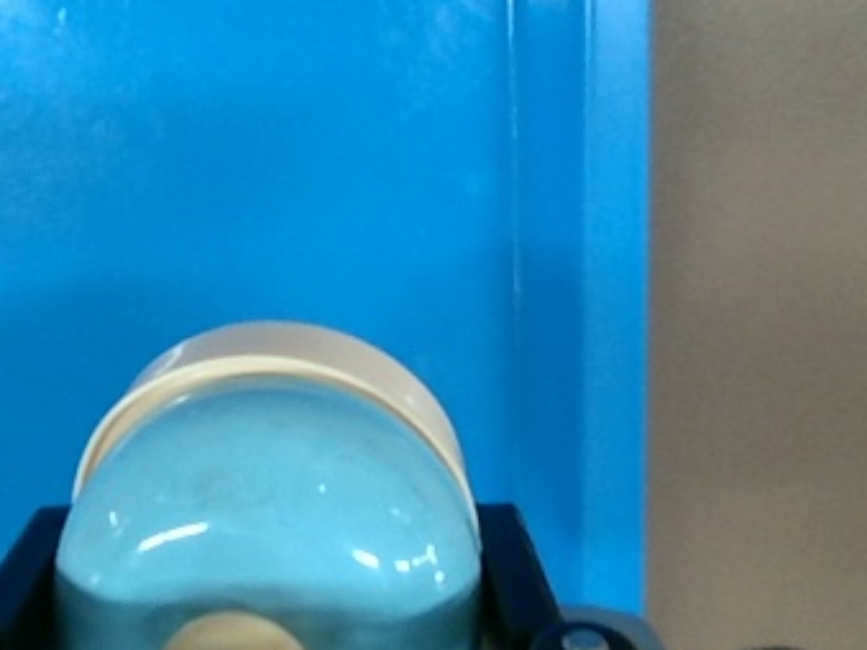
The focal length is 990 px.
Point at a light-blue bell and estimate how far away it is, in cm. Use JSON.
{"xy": [259, 515], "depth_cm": 11.7}
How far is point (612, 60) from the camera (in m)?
0.20
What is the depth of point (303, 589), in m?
0.12
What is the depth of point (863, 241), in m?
0.24
